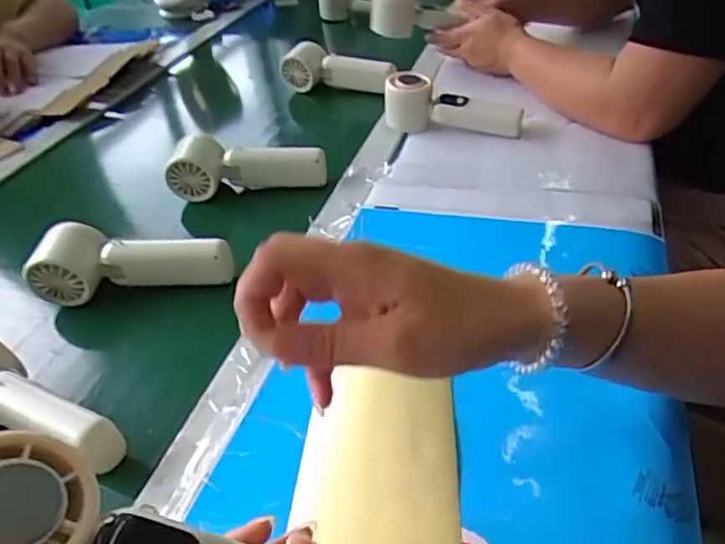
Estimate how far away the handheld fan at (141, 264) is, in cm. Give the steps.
Edges: (23, 265), (234, 264)
Real size ≈ 18.4 cm
Size in the image = √((234 − 23)² + (265 − 264)²) = 211 px
Focal length ≈ 600 px
Depth = focal length × real size / size in the image = 600 × 18.4 / 211 = 52.3 cm
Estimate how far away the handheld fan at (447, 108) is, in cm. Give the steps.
Edges: (385, 103), (523, 110)
Real size ≈ 16.3 cm
Size in the image = √((523 − 385)² + (110 − 103)²) = 138 px
Depth = focal length × real size / size in the image = 600 × 16.3 / 138 = 70.9 cm
